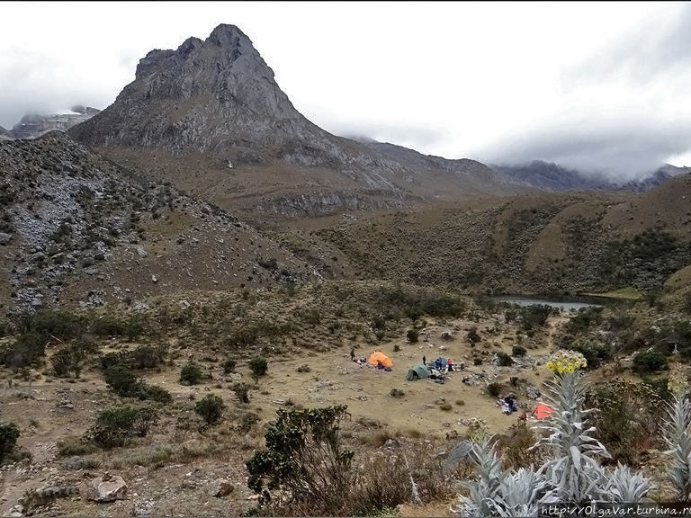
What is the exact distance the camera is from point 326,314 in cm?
2456

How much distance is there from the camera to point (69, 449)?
840cm

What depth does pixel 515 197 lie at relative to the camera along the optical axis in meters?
79.6

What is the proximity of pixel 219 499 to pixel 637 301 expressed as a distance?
3580 cm

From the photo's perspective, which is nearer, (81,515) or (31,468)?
(81,515)

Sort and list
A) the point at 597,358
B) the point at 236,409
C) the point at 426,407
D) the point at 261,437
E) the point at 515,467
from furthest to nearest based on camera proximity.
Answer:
the point at 597,358
the point at 426,407
the point at 236,409
the point at 261,437
the point at 515,467

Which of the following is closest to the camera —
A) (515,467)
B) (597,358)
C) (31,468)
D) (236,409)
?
(515,467)

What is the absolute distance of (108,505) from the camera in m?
6.57

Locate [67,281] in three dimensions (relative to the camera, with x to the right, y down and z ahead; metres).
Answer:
(-16.50, 1.32, 26.68)

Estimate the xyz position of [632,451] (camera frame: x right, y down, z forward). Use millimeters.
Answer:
(3910, 2635, 6144)

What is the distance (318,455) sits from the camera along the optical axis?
6132 mm

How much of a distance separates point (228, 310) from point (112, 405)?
1141cm

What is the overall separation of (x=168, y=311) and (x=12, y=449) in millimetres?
14392

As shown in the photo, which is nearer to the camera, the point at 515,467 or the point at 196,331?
the point at 515,467

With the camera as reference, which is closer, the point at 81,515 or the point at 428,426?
the point at 81,515

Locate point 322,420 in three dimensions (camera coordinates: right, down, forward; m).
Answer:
(-0.34, 2.36, 6.57)

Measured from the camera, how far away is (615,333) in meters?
23.6

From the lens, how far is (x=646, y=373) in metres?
15.5

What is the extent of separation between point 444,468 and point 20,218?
32.9 metres

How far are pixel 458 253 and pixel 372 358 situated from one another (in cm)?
4904

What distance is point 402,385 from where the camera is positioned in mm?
16472

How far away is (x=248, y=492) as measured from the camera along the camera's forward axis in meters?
6.95

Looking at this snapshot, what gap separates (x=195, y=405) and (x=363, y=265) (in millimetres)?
47255
